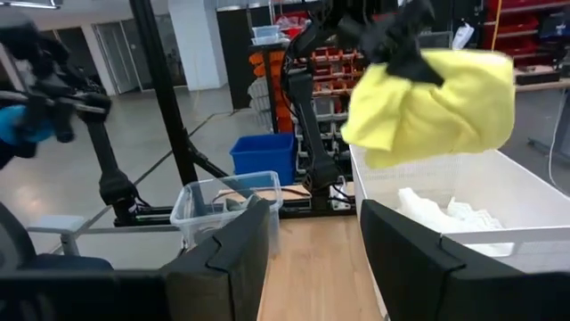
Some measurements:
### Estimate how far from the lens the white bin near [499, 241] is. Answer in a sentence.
Along the camera's viewing axis, the white bin near [499, 241] is 0.40 m out.

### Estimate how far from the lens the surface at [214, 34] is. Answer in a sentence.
Along the camera's viewing axis, the surface at [214, 34] is 5.17 m out.

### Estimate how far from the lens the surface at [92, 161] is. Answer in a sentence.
Along the camera's viewing axis, the surface at [92, 161] is 3.84 m out.

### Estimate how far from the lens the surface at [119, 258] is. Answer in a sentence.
Along the camera's viewing axis, the surface at [119, 258] is 2.13 m out.

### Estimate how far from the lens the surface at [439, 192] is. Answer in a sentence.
Along the camera's viewing axis, the surface at [439, 192] is 0.76 m out.

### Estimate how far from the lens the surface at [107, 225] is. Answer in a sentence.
Along the camera's viewing axis, the surface at [107, 225] is 2.57 m out.

